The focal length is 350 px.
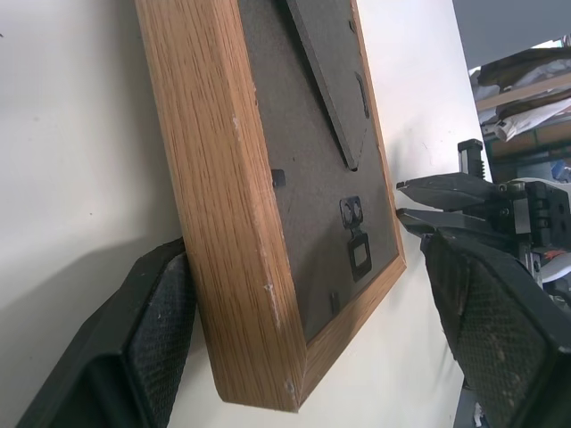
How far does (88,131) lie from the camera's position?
0.081 metres

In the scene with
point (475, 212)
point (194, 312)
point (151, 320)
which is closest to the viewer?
point (151, 320)

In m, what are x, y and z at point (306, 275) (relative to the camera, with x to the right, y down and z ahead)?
(0.006, 0.016, 0.094)

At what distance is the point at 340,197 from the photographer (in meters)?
0.131

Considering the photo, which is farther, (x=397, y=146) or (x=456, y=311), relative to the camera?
(x=397, y=146)

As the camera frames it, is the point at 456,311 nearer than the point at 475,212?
Yes

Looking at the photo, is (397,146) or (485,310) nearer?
(485,310)

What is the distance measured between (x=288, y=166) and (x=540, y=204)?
0.160 meters

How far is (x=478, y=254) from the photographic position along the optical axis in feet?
0.248

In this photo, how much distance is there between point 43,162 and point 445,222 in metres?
0.168

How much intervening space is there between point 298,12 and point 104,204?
84mm

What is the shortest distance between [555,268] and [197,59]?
0.704 ft

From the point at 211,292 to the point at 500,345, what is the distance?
60mm

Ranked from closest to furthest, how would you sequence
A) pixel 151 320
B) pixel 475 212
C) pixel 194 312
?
pixel 151 320 < pixel 194 312 < pixel 475 212

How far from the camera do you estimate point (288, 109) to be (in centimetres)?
10.6

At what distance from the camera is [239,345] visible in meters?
0.082

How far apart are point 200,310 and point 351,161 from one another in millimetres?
88

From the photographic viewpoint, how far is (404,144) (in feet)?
0.871

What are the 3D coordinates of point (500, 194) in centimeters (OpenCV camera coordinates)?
(11.9, -1.2, 19.4)

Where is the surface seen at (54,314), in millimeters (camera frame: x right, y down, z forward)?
(-47, 20, 72)

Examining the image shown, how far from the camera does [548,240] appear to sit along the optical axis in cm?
18.2

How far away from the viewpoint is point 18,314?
6.7cm

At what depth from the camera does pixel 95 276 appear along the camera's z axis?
78 millimetres
